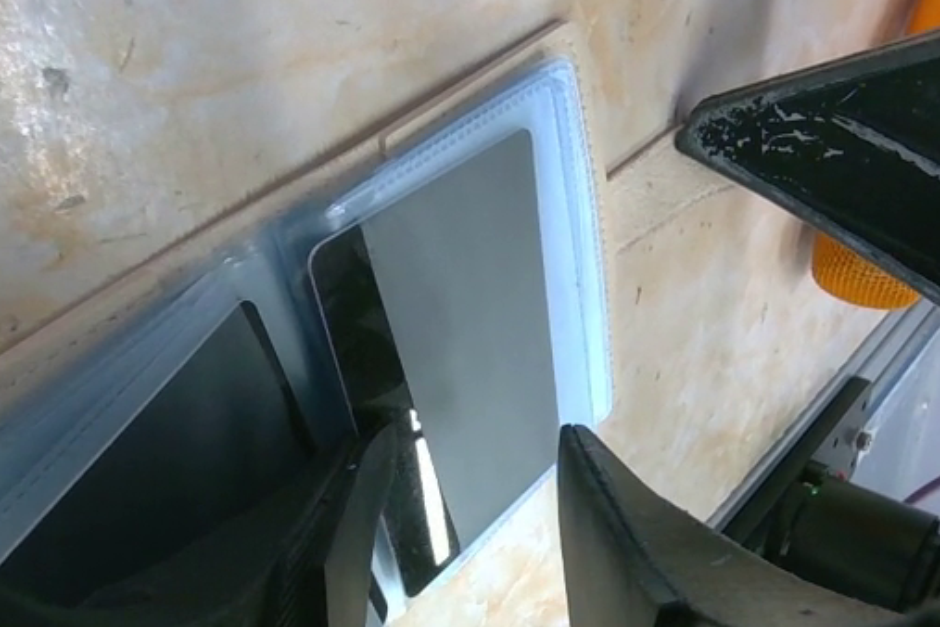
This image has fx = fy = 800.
I need to center on the card holder at pixel (586, 268). Shift left or right?
A. left
B. right
B.
How far is it, along the gripper's heading, from the fingertips to the credit card at pixel (462, 323)?
A. 17 mm
B. 10 mm
C. 30 mm
C.
Would the gripper still be short of the card holder at pixel (586, 268) after advancing 89 mm in the direction it points?
A. No
B. Yes
A.
